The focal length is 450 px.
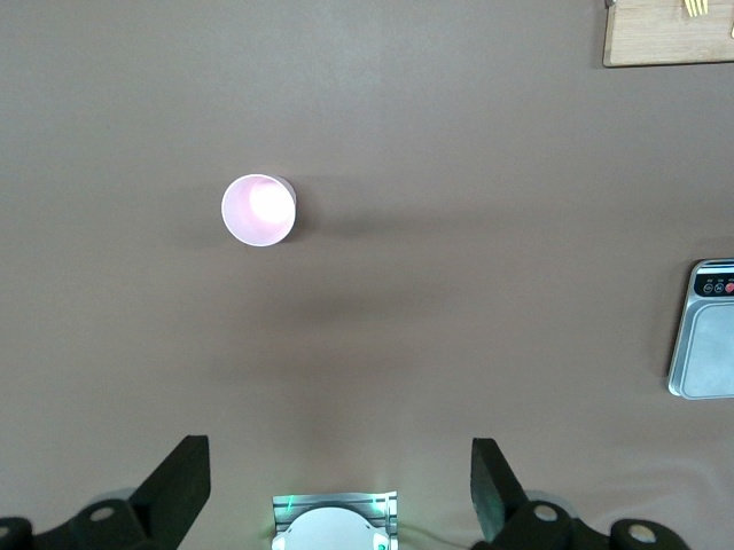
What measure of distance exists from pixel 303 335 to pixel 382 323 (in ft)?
0.361

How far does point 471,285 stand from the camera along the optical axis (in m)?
0.596

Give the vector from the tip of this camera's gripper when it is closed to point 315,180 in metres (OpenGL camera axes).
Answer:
(-0.056, 0.184, -0.378)

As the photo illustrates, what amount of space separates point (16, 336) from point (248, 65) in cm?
48.0

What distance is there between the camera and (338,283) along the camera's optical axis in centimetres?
58.9

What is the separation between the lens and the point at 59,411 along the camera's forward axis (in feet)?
2.117

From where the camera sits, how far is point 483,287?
0.597 meters

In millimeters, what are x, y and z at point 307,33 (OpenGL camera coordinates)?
(-69, 271, -486)

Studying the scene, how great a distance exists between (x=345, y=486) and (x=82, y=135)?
61.3cm

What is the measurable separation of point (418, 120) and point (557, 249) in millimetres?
247

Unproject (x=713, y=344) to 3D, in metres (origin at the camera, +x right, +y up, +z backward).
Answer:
(0.478, -0.090, -0.613)

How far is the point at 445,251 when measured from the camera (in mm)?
578

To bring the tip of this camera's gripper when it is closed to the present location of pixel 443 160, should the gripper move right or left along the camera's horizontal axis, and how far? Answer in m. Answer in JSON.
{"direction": "right", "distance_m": 0.098}

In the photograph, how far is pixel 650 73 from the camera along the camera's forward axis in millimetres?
511

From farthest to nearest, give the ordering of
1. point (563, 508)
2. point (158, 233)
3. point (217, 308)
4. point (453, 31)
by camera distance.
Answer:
point (563, 508) > point (217, 308) > point (158, 233) > point (453, 31)

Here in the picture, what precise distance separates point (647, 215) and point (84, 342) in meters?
0.771

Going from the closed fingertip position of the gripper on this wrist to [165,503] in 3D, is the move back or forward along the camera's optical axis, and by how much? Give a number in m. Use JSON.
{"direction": "back", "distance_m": 0.046}

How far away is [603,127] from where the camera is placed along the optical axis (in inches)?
20.85

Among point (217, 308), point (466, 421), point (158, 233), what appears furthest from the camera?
point (466, 421)

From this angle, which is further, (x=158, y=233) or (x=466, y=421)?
(x=466, y=421)

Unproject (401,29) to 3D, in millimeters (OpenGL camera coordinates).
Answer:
(35, 277, -487)

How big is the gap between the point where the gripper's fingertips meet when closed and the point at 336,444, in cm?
55.0

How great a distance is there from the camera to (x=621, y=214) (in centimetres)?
56.7

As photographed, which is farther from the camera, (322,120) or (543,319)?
(543,319)

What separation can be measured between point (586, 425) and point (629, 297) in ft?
0.708

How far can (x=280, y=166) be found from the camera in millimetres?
535

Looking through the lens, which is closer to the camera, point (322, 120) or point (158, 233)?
point (322, 120)
